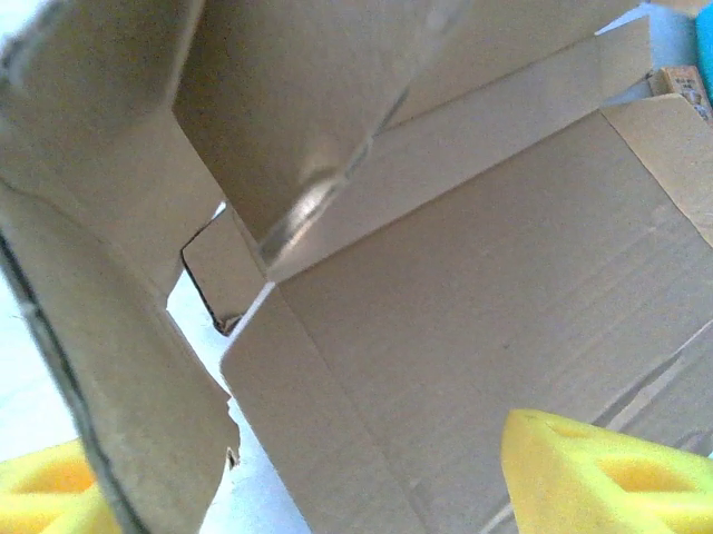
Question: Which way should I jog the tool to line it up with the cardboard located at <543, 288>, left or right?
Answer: It's right for the cardboard located at <543, 288>.

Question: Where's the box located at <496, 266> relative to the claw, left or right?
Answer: Confirmed: right.

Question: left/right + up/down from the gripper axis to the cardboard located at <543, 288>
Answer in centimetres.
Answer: You'd move 11.9 centimetres right and 5.7 centimetres down.

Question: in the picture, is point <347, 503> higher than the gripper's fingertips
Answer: No.

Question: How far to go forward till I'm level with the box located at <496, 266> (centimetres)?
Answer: 17.4 centimetres forward.

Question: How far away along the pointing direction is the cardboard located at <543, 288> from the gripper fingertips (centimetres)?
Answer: That'd be 16.8 centimetres.

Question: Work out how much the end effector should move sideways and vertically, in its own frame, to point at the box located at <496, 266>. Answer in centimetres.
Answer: Shift 8.9 centimetres right and 4.4 centimetres down.

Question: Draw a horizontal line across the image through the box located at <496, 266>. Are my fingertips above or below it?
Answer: The fingertips appear below the box located at <496, 266> in the image.

